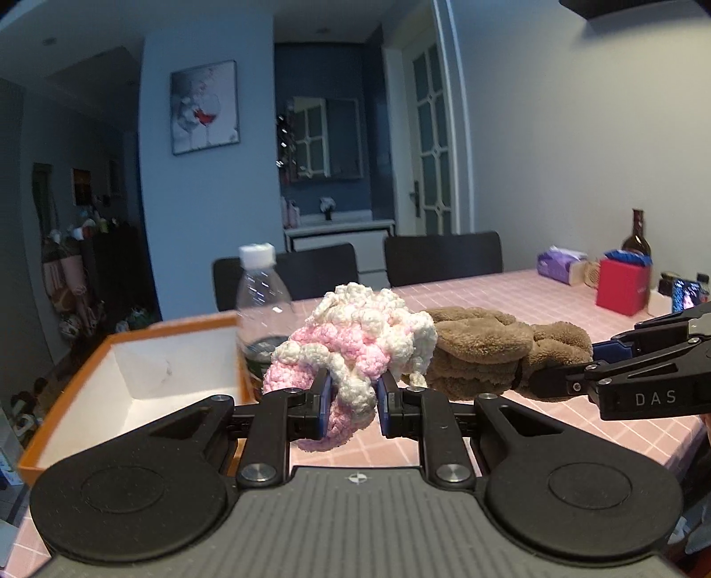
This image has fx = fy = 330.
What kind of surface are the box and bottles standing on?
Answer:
A table with a pink checked cover
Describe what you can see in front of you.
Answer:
My gripper is holding a pink and white, knitted-looking soft item above a table with a checked cover, and another gripper marked DAS reaches in from the right with a fluffy brown item. A white box with orange-brown edges and a clear bottle with a white cap are on the left, and a red box and a dark bottle are among the things at the right. Behind the table are two dark chairs, a blue wall with a picture on it and a door with glass panes.
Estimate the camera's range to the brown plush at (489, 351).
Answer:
It's about 16 cm away.
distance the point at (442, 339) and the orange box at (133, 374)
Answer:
Approximately 45 cm.
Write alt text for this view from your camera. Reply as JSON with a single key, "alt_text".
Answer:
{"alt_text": "Two black grippers holding a pink and white soft item and a fluffy brown item over a checked table in a room with blue walls"}
